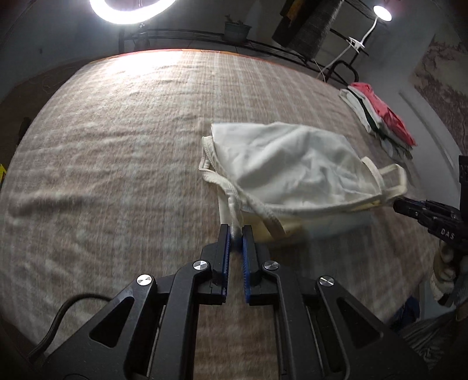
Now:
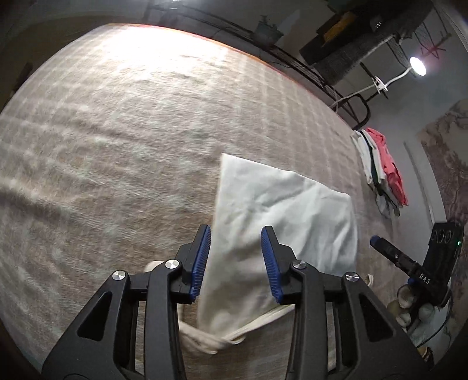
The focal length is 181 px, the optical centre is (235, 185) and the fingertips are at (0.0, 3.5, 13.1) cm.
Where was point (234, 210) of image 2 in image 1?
[231, 153]
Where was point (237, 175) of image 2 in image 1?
[228, 132]
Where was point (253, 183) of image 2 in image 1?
[244, 134]
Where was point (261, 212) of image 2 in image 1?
[257, 151]
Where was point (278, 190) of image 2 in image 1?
[268, 135]
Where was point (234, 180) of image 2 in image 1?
[226, 136]
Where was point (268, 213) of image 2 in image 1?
[264, 150]
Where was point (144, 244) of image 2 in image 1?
[155, 206]
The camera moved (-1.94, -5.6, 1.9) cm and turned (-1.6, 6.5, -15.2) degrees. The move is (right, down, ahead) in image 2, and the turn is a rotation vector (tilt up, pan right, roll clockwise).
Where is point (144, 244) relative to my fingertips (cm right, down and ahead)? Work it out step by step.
In image 1: (155, 206)
Lens distortion: too large to triangulate
Depth by eye ≈ 12.9 cm
Right of the camera ≈ -7.5 cm
Down from the camera ≈ 4.9 cm
Offset = (right, down, depth) − fingertips = (-7.5, 4.9, 12.9) − (0.0, 3.5, 13.1) = (-7.5, 1.4, -0.2) cm
If I closed now, would that point be between the fingertips? no
